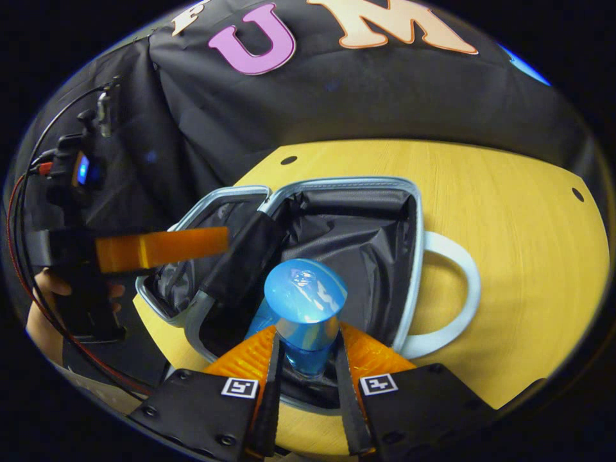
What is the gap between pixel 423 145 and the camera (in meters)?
0.460

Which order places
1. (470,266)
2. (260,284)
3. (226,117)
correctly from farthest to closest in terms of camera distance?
(226,117), (260,284), (470,266)

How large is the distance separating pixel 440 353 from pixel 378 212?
243 mm

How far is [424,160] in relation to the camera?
16.24 inches

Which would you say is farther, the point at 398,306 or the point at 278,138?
the point at 278,138

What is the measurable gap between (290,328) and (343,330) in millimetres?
60

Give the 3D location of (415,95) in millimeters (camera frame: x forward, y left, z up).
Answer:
(371, -281, 405)

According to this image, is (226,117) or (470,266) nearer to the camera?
(470,266)

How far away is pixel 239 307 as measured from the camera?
0.252m

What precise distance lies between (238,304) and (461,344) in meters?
0.293

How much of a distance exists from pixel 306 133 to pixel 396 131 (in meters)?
0.297

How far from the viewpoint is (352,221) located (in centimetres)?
32.8

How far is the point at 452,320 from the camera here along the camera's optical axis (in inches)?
7.21

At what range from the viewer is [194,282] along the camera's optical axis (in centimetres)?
30.0

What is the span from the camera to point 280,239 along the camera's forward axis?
329 mm

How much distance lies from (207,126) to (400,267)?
88.5cm

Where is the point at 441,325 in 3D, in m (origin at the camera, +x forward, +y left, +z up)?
(0.185, -0.162, -0.128)

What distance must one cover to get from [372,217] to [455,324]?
21.9 cm

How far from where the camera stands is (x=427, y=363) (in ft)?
0.513

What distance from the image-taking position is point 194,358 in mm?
233

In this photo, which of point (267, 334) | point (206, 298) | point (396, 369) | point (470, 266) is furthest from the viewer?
point (206, 298)

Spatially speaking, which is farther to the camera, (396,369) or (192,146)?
(192,146)

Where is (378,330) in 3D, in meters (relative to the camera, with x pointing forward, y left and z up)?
(0.196, -0.079, -0.126)
